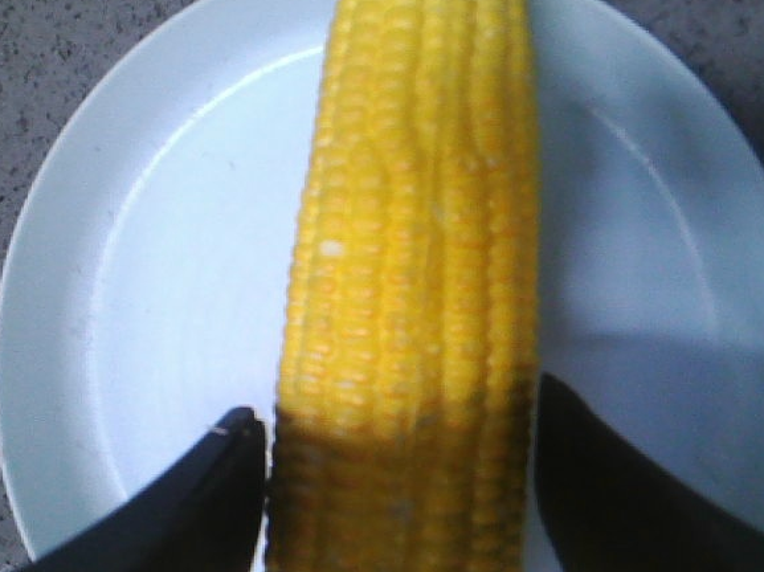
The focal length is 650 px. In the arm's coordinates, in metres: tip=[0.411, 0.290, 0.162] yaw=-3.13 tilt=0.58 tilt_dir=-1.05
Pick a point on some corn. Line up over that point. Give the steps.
Corn: pixel (408, 367)
Going straight down, the gripper lands at: (407, 450)
Gap right in the image: about 0.006 m
Gap up in the image: about 0.015 m
Image right, in the arm's axes = (cos(yaw), sin(yaw)) = (cos(-3.13), sin(-3.13)) = (-1.000, -0.012)
Image up, in the arm's axes = (-sin(yaw), cos(yaw)) = (0.012, -1.000)
Move = gap right * image right + gap up * image up = 0.006 * (-1.000, -0.012) + 0.015 * (0.012, -1.000) = (-0.006, -0.015) m
Goal = tip + move = (0.411, 0.290) + (-0.006, -0.015) = (0.405, 0.275) m
Distance to move = sqrt((-0.006)^2 + (-0.015)^2) = 0.016 m
Already lined up (within 0.02 m)? 0.016 < 0.02, so yes
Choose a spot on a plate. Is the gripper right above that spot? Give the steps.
Plate: pixel (139, 301)
Going straight down, the gripper lands at: (407, 450)
Gap right in the image: about -0.084 m
Gap up in the image: about 0.034 m
Image right, in the arm's axes = (cos(yaw), sin(yaw)) = (cos(-3.13), sin(-3.13)) = (-1.000, -0.012)
Image up, in the arm's axes = (-sin(yaw), cos(yaw)) = (0.012, -1.000)
Move = gap right * image right + gap up * image up = -0.084 * (-1.000, -0.012) + 0.034 * (0.012, -1.000) = (0.084, -0.033) m
Goal = tip + move = (0.411, 0.290) + (0.084, -0.033) = (0.495, 0.257) m
Distance to move = sqrt(0.084^2 + (-0.033)^2) = 0.090 m
Lined up (within 0.02 m)? 0.090 >= 0.02, so no
